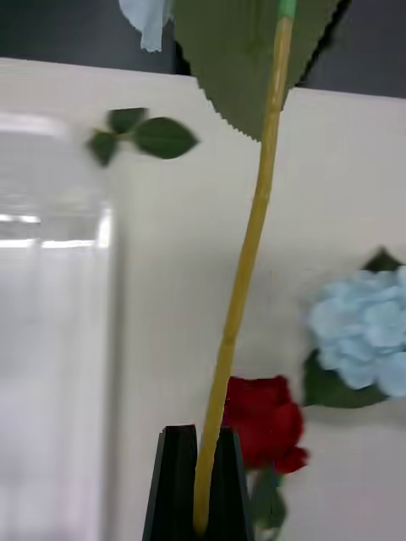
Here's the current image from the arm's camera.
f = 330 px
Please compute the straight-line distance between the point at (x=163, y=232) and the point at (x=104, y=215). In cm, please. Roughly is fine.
Roughly 7 centimetres.

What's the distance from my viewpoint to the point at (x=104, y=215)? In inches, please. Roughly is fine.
The depth is 12 inches.

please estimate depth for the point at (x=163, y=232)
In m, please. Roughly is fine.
About 0.35 metres.

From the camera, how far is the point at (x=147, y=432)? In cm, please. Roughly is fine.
I'd estimate 30 centimetres.

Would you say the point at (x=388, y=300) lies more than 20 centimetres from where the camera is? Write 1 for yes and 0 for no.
1

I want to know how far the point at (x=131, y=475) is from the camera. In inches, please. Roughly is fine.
It's about 11 inches away.

